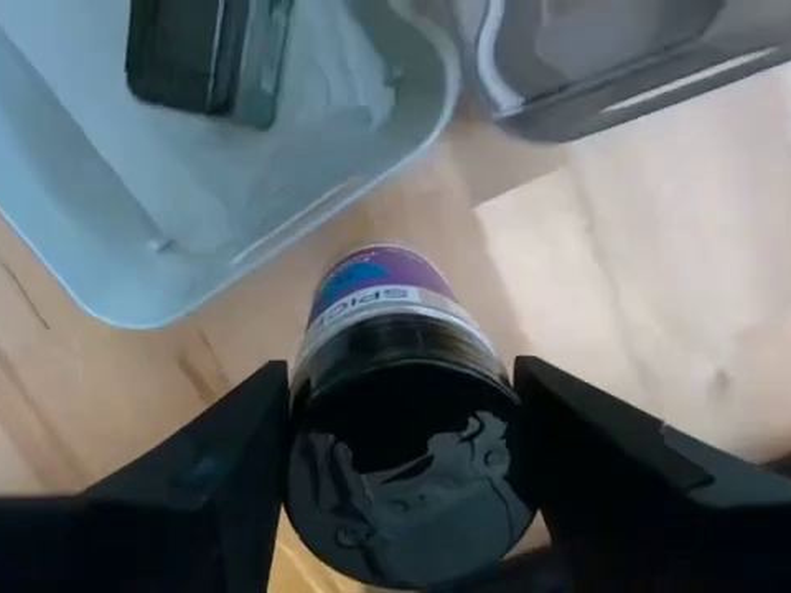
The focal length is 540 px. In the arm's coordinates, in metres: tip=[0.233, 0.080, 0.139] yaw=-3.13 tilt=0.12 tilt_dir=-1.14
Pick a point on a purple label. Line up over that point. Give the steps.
Purple label: at (383, 264)
Where the gripper would land: (396, 387)
Gap right in the picture: about -0.003 m
Gap up in the picture: about 0.020 m
Picture right, in the arm's axes = (cos(yaw), sin(yaw)) = (cos(-3.13), sin(-3.13)) = (-1.000, -0.012)
Picture up, in the arm's axes = (-sin(yaw), cos(yaw)) = (0.012, -1.000)
Move = gap right * picture right + gap up * picture up = -0.003 * (-1.000, -0.012) + 0.020 * (0.012, -1.000) = (0.003, -0.020) m
Goal = tip + move = (0.233, 0.080) + (0.003, -0.020) = (0.236, 0.060) m
Distance to move = sqrt(0.003^2 + (-0.020)^2) = 0.02022 m
Lined up before the move (within 0.02 m)? 0.02022 >= 0.02, so no
